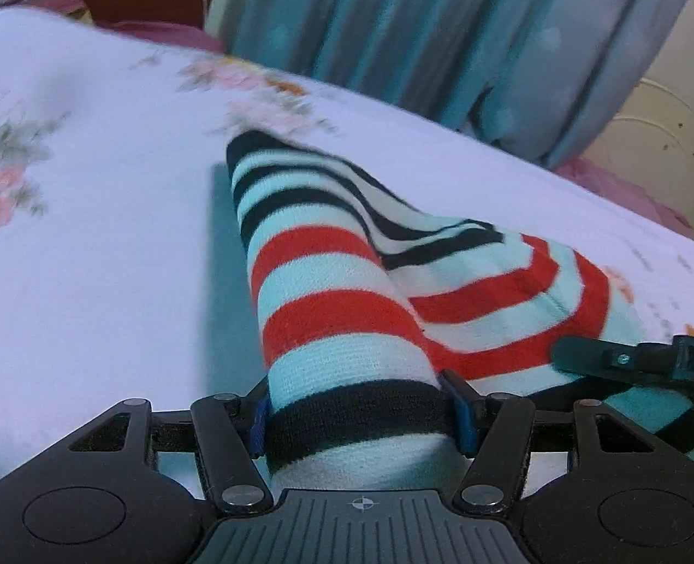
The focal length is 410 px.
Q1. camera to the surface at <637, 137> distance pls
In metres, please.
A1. Approximately 1.595 metres.

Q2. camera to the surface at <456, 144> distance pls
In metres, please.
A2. Approximately 0.439 metres.

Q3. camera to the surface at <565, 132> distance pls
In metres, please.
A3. Approximately 1.468 metres.

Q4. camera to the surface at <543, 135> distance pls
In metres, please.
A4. Approximately 1.473 metres.

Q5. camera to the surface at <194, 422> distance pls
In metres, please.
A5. Approximately 0.090 metres.

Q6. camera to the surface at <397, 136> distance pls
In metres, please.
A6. Approximately 0.391 metres.

